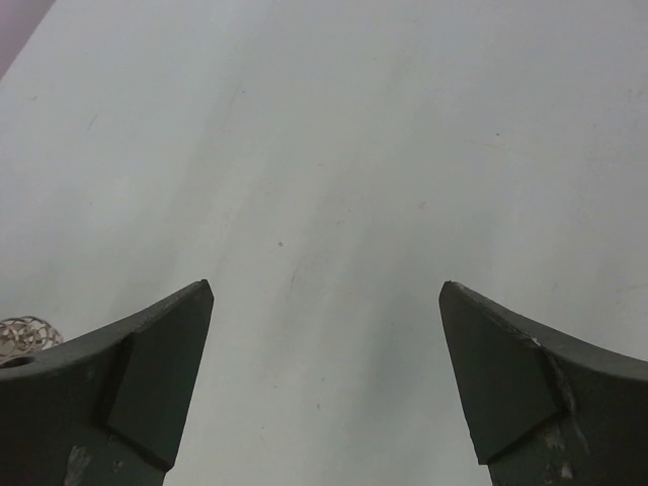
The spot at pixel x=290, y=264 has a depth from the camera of 14.1 inches.
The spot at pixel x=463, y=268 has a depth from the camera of 12.3 inches.
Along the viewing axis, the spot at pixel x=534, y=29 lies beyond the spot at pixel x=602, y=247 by 3.1 inches.
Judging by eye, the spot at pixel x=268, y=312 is 13.7 inches from the camera.
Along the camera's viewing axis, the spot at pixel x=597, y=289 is 11.0 inches out.
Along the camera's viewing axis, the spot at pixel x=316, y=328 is 13.0 inches out.
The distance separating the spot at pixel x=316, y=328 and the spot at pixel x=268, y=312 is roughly 1.9 inches.
